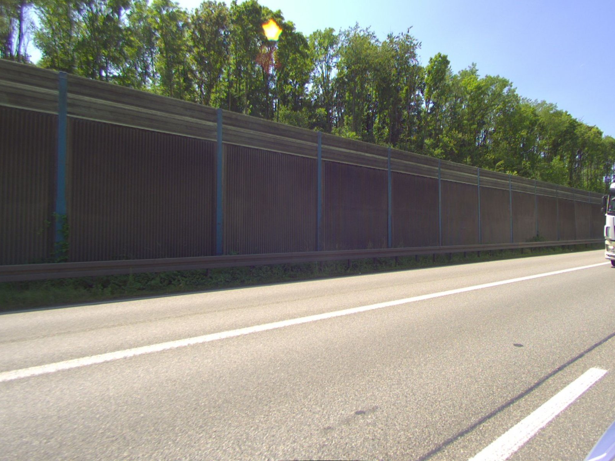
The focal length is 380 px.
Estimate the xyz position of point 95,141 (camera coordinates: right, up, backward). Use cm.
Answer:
(-529, 213, -979)

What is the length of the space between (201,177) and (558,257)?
18.2 m

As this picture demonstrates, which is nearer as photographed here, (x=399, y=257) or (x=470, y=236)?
(x=399, y=257)

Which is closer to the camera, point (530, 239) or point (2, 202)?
point (2, 202)

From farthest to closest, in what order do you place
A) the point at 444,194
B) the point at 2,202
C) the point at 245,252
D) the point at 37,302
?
1. the point at 444,194
2. the point at 245,252
3. the point at 2,202
4. the point at 37,302

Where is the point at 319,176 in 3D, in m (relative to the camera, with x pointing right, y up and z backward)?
(0.47, 1.96, -14.32)

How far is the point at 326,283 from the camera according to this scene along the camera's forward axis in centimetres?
1028

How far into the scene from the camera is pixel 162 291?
920 cm

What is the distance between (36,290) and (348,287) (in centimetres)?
676

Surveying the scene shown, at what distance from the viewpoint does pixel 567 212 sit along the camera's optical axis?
29.4 m

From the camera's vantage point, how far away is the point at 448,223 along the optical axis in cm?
1947

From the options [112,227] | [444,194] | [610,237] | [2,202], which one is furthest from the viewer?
[444,194]

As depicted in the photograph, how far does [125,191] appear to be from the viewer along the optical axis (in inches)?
401

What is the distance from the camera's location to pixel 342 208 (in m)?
14.9

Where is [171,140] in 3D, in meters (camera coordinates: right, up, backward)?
(-3.84, 2.46, -10.99)

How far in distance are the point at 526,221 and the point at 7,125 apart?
2675 cm

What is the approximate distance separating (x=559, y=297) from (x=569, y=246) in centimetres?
2296

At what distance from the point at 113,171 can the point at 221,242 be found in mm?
3493

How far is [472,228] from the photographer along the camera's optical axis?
20.9 meters

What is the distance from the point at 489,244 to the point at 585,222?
776 inches

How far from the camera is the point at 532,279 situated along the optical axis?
10.9 metres

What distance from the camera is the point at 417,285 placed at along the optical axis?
392 inches

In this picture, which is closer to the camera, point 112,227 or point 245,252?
point 112,227
